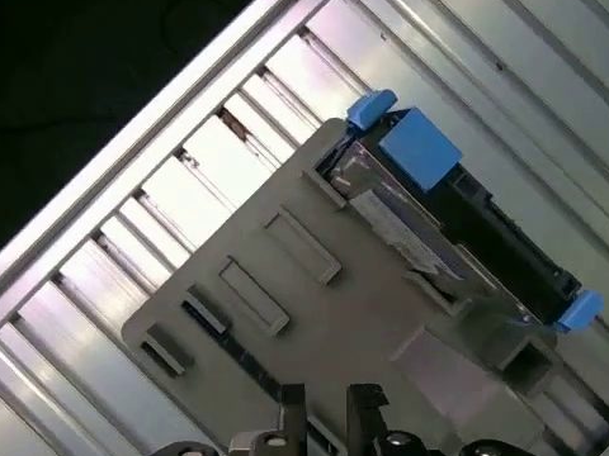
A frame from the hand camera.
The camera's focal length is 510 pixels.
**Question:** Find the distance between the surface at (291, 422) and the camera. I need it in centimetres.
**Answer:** 12.4 centimetres

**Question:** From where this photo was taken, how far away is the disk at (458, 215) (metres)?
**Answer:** 0.191 metres

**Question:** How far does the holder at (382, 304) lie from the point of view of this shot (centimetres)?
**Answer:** 33.7 centimetres

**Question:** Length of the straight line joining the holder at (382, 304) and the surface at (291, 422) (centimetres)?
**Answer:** 21.9 centimetres

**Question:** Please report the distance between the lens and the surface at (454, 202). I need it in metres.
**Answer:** 0.191 metres

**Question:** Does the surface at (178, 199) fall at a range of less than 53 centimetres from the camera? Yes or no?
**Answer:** Yes

